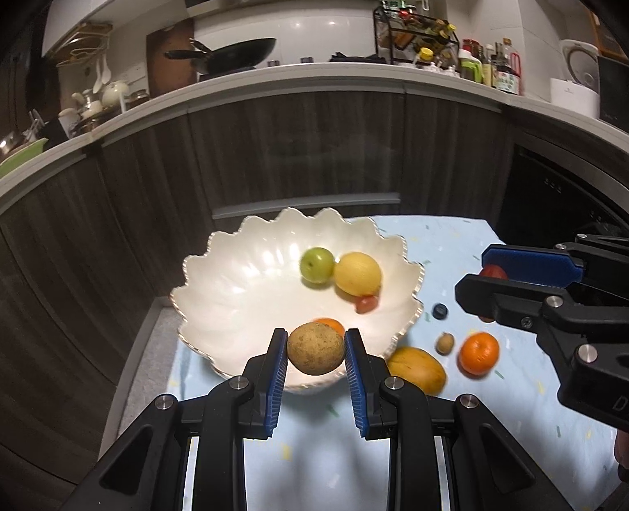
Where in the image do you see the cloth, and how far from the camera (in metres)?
(450,247), 0.403 metres

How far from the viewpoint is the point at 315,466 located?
0.16 metres

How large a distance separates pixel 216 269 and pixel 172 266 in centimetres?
65.8

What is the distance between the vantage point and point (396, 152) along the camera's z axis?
658 millimetres

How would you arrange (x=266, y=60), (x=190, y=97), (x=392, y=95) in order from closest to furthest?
(x=190, y=97), (x=392, y=95), (x=266, y=60)

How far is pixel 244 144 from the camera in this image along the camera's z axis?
625 millimetres

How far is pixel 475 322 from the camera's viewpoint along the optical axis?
10.66 inches

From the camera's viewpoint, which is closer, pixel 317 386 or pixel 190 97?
pixel 317 386

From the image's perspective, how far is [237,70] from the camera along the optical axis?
25.77 inches

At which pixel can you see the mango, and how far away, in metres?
[417,370], 0.200 metres

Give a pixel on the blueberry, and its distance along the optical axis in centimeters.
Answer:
(440,311), 28.3 centimeters

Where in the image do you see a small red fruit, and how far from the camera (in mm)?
(367, 303), 292 mm

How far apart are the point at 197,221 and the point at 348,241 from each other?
1.895 feet

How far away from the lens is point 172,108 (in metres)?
0.53

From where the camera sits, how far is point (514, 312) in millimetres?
71

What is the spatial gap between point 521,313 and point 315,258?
26.4 cm

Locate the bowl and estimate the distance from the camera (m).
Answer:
[237, 305], 0.314 m

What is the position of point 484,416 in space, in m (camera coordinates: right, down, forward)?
(0.052, 0.047, 0.051)

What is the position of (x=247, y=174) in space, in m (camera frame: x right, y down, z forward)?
(-0.189, -0.233, 0.677)

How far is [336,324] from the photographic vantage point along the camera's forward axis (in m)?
0.24

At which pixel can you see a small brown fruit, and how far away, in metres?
(445, 344), 0.238 metres

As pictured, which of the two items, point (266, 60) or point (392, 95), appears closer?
point (392, 95)

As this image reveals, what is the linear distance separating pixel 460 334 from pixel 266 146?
62.4 cm
